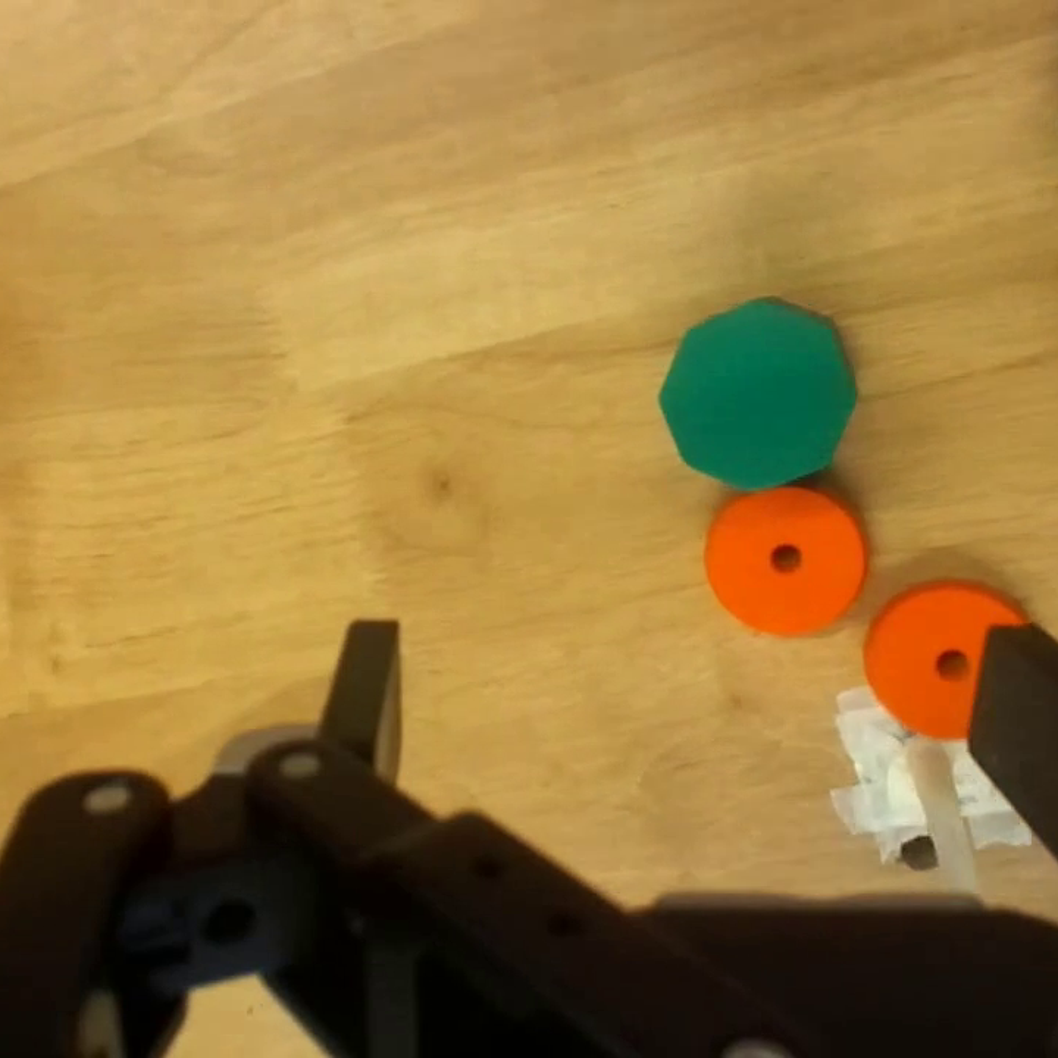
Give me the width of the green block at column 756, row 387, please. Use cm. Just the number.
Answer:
3.7
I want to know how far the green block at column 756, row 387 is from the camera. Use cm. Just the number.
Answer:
21.8
